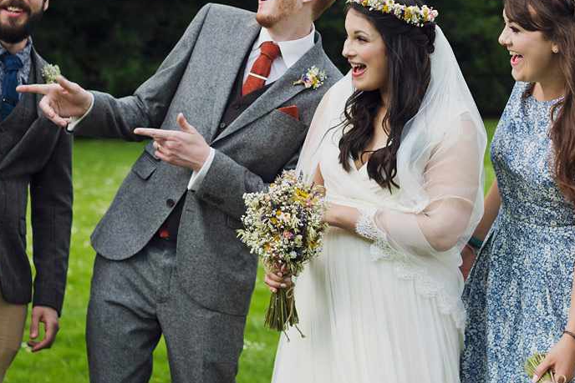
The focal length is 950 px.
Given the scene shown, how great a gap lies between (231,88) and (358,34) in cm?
79

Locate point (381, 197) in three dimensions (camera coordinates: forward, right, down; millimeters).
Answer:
(4121, 408, 25)

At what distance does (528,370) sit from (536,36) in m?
1.40

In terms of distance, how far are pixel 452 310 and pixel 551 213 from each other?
1.96ft

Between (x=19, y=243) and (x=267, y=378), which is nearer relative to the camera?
(x=19, y=243)

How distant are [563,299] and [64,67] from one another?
24.2 metres

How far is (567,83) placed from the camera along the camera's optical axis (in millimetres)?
3930

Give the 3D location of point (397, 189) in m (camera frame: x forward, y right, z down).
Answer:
(4.09, 0.47, -0.01)

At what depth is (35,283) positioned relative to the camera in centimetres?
511

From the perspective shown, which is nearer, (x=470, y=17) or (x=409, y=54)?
(x=409, y=54)

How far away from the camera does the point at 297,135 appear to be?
15.3ft

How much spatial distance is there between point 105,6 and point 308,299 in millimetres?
25374

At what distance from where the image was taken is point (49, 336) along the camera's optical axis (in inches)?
196

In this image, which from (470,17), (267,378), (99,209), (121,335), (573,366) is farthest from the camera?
(470,17)

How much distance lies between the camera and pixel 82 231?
1217 centimetres

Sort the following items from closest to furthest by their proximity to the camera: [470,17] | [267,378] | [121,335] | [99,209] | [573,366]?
[573,366], [121,335], [267,378], [99,209], [470,17]

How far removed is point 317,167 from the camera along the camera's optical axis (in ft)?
14.4

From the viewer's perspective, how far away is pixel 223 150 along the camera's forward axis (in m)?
4.58

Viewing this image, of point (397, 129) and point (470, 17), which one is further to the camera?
point (470, 17)

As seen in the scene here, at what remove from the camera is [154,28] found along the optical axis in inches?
1136

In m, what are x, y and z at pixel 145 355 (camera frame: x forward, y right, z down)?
(4.62, -0.68, 0.79)

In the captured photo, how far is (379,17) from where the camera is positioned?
4171mm

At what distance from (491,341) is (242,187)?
4.29 feet
